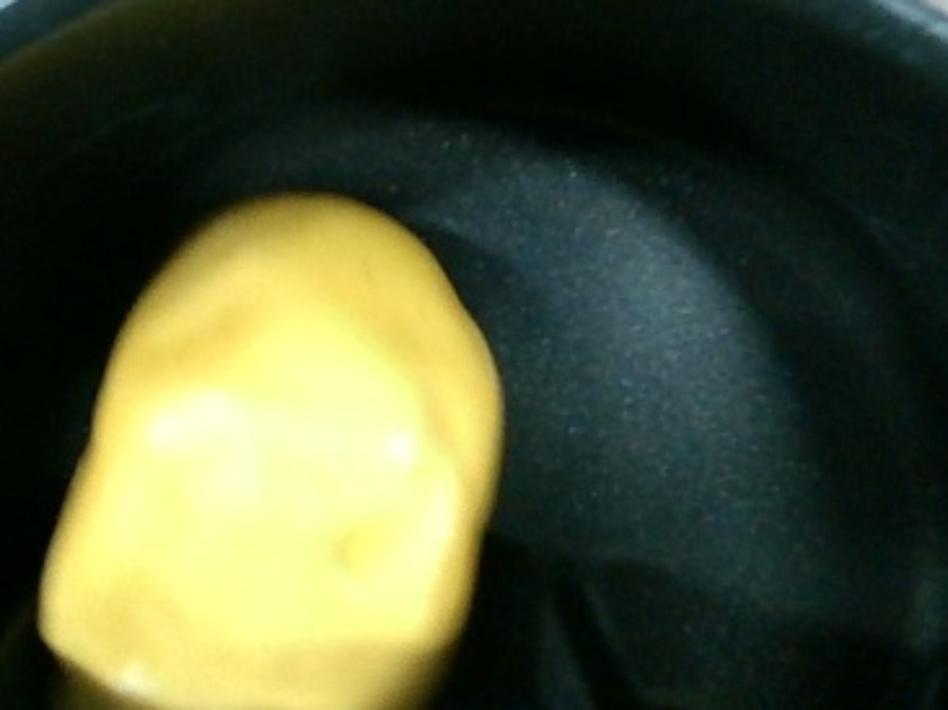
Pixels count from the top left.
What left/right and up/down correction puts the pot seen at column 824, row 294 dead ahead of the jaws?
Right 8 centimetres, then up 5 centimetres.

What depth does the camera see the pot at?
15 centimetres.

